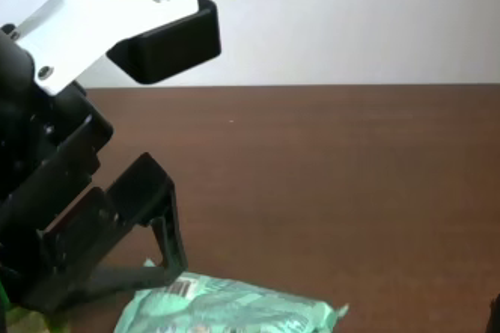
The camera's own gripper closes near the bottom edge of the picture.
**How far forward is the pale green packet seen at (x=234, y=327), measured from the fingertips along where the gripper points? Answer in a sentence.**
The along-axis distance from the fingertips to the pale green packet seen at (x=234, y=327) works out to 11.3 cm.

